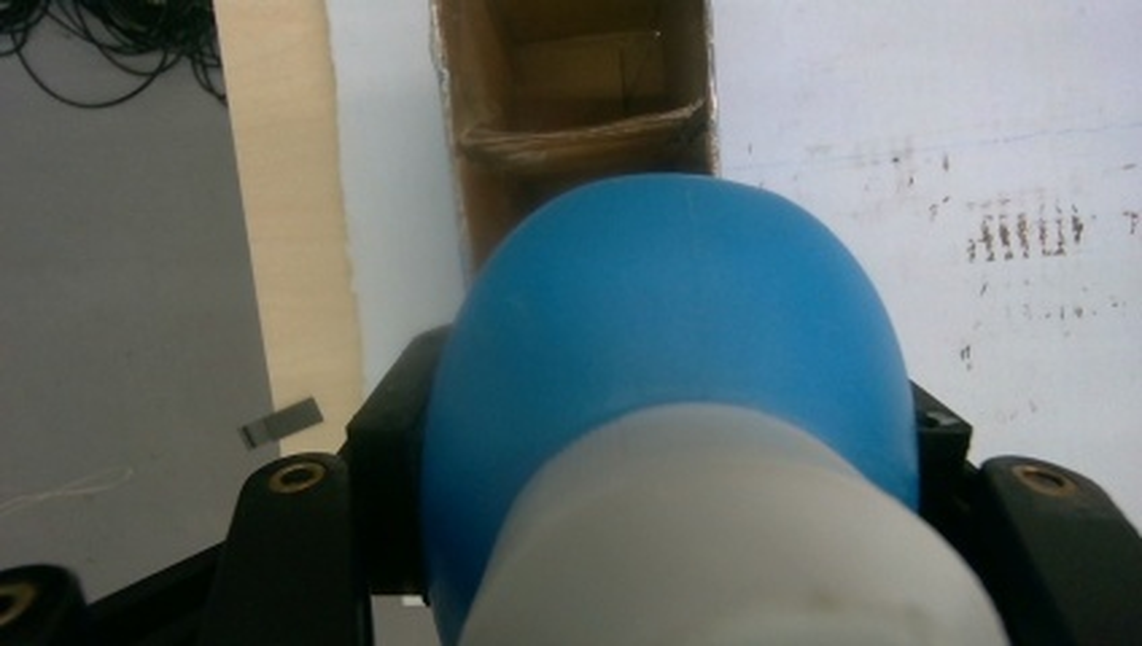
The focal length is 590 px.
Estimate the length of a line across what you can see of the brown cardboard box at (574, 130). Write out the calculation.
Actual span ~ 10.4 cm
Edges: (449, 136), (713, 124)
Span in the image = sqrt((713 - 449)**2 + (136 - 124)**2) = 264 px
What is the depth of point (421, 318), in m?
0.416
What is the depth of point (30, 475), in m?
1.181
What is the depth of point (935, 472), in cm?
8.9
